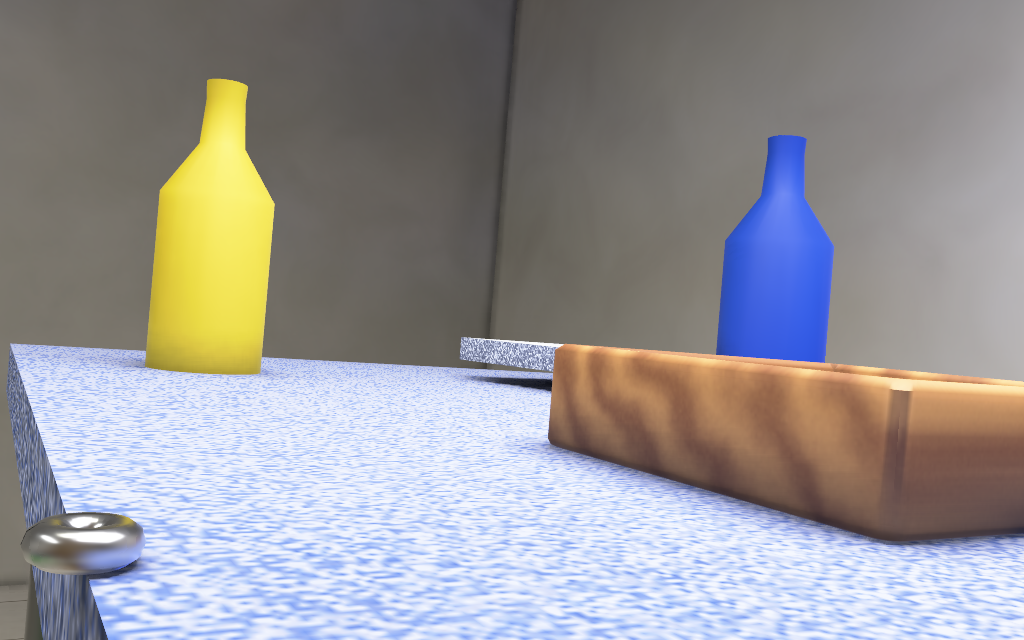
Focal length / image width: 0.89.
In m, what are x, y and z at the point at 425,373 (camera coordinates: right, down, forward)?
(-0.099, 0.061, 1.049)

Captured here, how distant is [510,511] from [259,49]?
2827mm

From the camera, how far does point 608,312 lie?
2.68 metres

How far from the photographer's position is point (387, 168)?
3.09 m

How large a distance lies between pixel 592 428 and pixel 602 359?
3.5 centimetres

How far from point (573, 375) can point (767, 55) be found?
76.34 inches

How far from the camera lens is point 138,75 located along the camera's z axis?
2.69 metres

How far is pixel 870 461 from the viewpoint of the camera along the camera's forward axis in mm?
311

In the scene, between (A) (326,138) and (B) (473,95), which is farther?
(B) (473,95)

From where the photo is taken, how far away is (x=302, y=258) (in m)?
2.96

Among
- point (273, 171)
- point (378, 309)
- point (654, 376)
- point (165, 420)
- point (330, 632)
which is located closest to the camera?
point (330, 632)

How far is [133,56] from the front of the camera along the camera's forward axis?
2685 mm

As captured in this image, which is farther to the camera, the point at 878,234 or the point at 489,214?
the point at 489,214

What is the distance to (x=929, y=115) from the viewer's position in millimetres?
1800

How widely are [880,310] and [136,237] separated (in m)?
2.05

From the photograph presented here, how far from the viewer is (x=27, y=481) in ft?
1.47

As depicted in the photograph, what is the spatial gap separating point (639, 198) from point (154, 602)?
247.9 cm

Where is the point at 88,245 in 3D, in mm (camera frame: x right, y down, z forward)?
(-1223, -215, 2643)

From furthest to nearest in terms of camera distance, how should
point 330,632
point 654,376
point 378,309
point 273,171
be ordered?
point 378,309, point 273,171, point 654,376, point 330,632

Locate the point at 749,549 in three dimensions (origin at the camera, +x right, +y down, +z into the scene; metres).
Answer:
(0.073, 0.070, 0.280)

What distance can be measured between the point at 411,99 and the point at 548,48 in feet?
1.63

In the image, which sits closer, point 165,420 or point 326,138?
point 165,420

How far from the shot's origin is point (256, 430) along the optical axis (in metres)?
0.46
